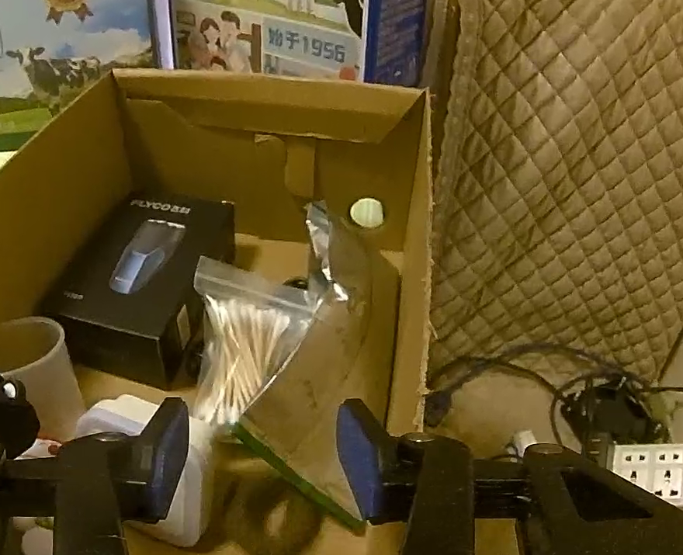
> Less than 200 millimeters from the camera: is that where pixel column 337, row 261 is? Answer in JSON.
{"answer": false}
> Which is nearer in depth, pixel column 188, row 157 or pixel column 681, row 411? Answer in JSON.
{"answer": "pixel column 188, row 157"}
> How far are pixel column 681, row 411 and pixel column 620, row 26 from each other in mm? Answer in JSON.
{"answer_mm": 511}
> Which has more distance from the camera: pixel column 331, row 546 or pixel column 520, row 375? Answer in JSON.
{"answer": "pixel column 520, row 375"}
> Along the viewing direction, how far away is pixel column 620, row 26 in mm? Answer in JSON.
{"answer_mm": 498}
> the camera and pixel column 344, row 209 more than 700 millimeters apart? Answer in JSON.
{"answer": false}
